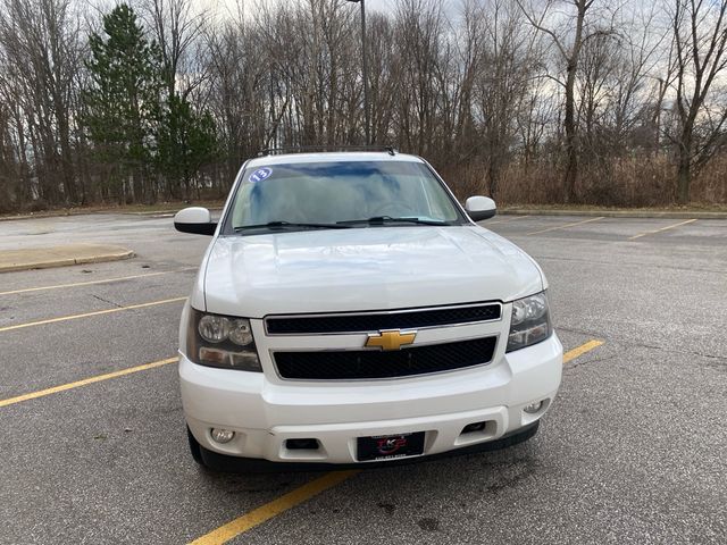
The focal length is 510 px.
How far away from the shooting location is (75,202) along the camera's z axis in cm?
4119

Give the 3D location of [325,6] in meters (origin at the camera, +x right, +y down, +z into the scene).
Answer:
(-2.08, -14.54, 27.95)

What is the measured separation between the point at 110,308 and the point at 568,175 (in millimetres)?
20353

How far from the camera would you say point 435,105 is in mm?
31359

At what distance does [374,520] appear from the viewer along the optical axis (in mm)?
2441

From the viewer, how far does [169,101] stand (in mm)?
37719

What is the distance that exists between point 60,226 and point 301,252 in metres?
25.3

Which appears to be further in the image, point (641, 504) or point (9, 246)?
point (9, 246)

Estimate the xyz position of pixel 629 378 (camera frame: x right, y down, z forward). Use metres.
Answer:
(2.08, 0.83, 4.01)

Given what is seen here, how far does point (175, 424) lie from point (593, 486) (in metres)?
2.60

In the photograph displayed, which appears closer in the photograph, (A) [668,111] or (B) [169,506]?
(B) [169,506]

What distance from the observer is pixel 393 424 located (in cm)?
220

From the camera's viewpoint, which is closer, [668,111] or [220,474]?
[220,474]

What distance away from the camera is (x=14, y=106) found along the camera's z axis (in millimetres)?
37500

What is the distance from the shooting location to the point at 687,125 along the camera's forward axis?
18.9 metres

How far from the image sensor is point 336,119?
32688mm

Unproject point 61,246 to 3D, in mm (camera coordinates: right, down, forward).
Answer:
(-7842, -665, 13320)

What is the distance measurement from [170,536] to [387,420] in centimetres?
116

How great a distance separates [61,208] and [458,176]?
97.4 ft

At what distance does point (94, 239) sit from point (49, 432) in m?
15.4

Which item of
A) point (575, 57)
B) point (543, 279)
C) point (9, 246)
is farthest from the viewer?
point (575, 57)

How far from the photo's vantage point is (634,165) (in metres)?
20.9

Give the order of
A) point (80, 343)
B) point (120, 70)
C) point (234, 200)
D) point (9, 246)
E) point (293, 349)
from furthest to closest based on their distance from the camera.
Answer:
point (120, 70) > point (9, 246) > point (80, 343) > point (234, 200) > point (293, 349)
